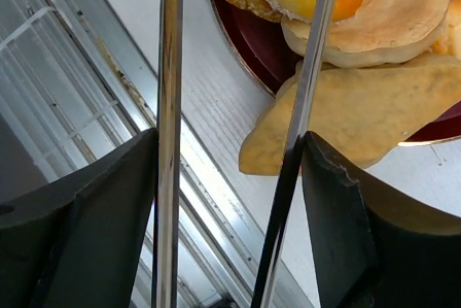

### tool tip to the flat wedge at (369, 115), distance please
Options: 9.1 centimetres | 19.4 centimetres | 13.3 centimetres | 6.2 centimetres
13.3 centimetres

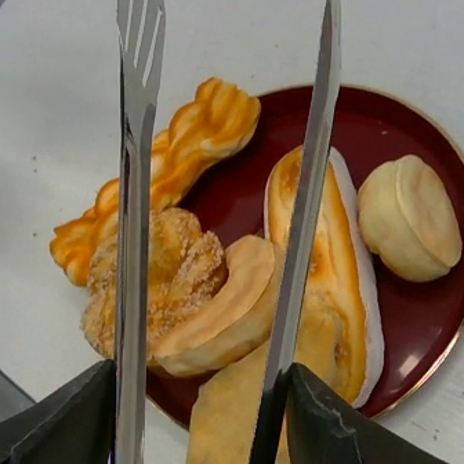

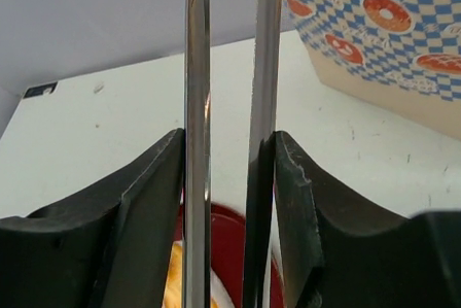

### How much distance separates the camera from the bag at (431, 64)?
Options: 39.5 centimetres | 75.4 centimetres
39.5 centimetres

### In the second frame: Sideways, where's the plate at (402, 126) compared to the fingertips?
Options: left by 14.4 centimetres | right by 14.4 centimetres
right by 14.4 centimetres

